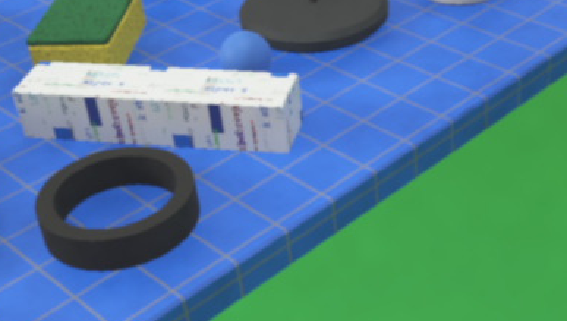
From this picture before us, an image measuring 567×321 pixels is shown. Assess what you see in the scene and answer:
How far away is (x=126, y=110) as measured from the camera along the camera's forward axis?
0.72 m

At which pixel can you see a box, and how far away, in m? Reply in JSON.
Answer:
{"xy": [160, 106], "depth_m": 0.712}

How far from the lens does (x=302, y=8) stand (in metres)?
0.85

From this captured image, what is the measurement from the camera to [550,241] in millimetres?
2017

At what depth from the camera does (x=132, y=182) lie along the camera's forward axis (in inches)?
27.41

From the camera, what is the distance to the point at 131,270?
0.62 meters

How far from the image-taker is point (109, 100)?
721 millimetres

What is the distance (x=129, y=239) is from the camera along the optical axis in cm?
61.5

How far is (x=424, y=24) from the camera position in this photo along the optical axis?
84.4 centimetres
